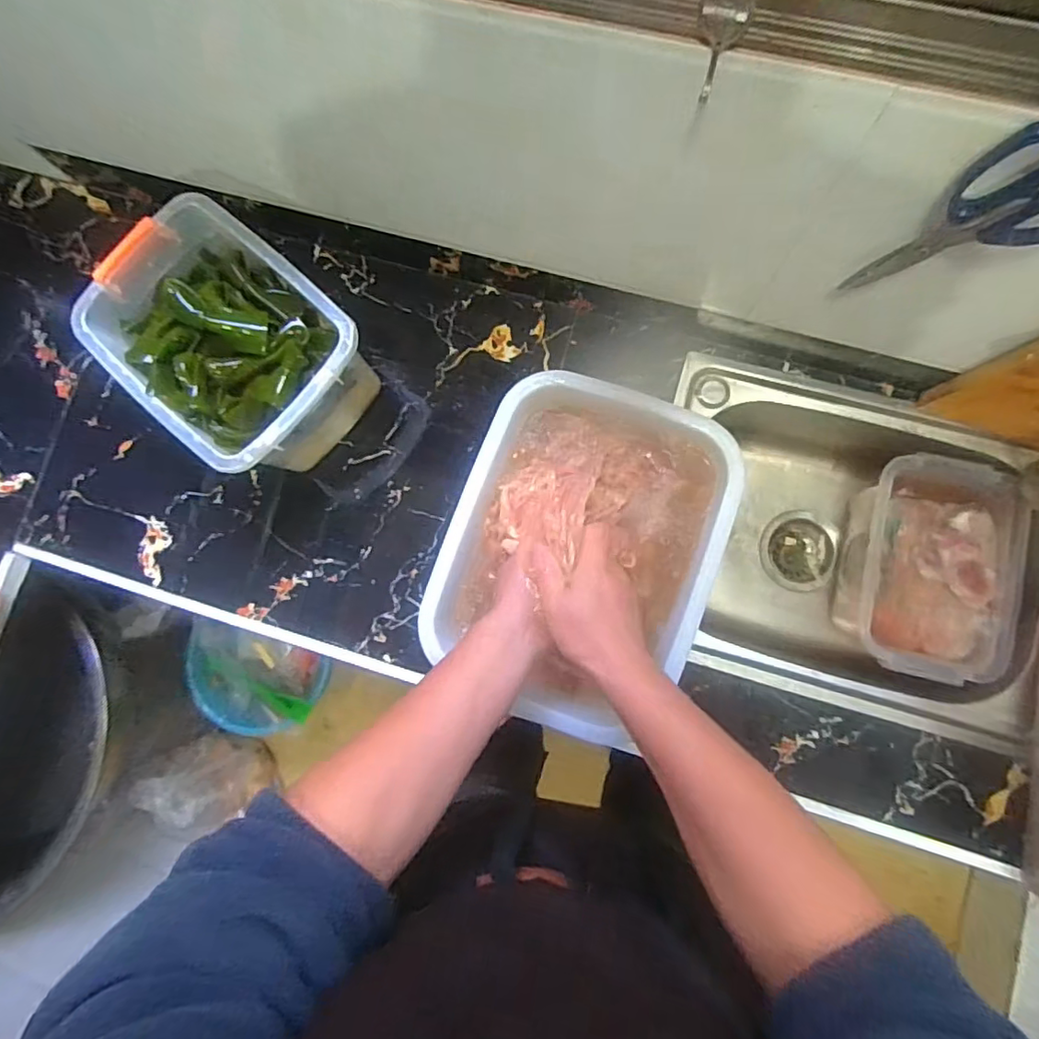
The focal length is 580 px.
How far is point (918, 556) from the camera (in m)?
0.624
